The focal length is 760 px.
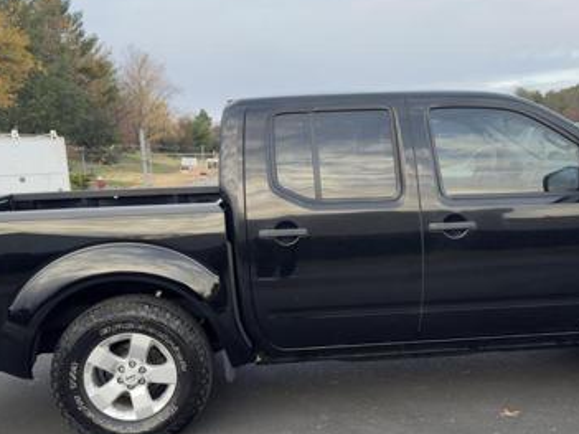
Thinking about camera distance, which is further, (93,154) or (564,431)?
(93,154)

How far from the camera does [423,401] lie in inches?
174

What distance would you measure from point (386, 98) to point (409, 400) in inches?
70.4

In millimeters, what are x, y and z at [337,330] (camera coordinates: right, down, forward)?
(262, 622, 4104)

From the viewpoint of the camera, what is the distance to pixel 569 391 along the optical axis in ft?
14.5

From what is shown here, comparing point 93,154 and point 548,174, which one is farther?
point 93,154

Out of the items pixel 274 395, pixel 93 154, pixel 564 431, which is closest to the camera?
pixel 564 431

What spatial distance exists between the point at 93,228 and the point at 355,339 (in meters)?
1.51

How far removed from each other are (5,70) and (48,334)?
100 feet

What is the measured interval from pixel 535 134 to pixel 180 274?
210 centimetres

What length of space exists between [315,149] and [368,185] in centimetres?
36

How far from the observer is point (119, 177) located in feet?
134

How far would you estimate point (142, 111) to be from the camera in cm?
7619

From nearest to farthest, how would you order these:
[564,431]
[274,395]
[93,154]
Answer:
[564,431]
[274,395]
[93,154]

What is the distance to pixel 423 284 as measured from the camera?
4056 mm

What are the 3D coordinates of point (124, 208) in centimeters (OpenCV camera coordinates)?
(-87, -4, 410)

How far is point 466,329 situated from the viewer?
13.6 feet

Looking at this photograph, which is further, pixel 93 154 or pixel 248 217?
pixel 93 154

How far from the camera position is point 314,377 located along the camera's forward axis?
5025 millimetres

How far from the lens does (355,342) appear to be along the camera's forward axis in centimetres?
415

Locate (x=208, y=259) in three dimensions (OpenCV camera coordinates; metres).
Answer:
(-0.42, 0.23, 4.01)

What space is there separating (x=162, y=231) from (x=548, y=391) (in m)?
2.48

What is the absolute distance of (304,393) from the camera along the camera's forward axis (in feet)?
15.5
